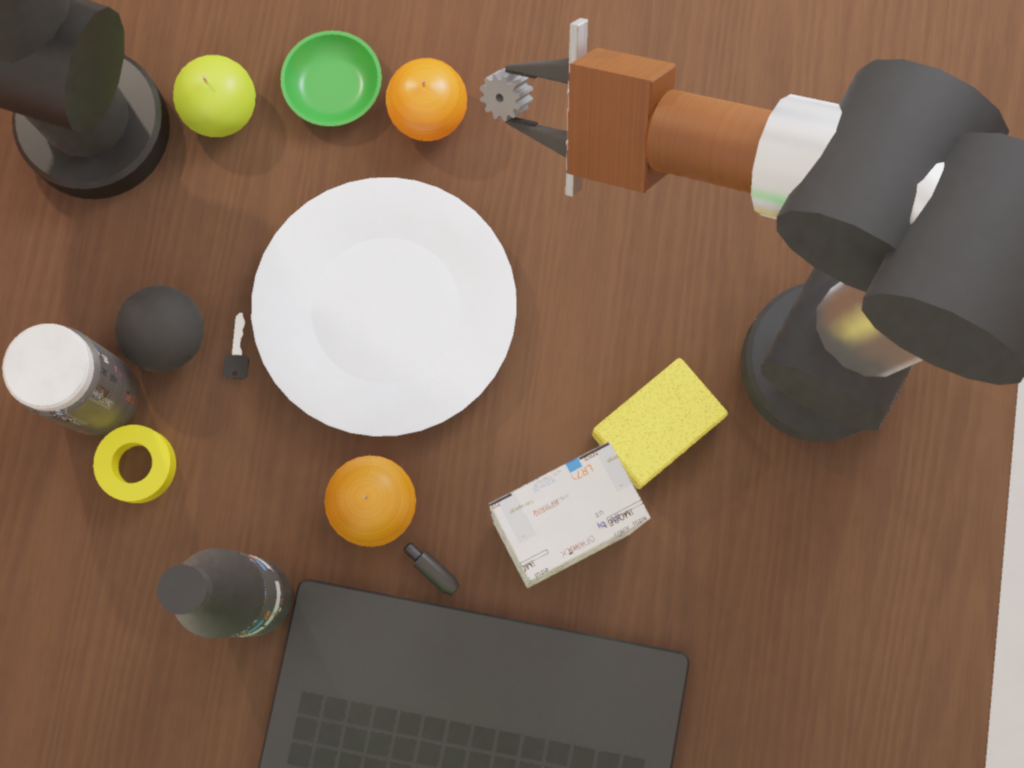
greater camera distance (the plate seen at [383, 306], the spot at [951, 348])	The plate seen at [383, 306]
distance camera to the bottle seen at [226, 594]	88.5 cm
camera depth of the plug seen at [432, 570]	104.7 cm
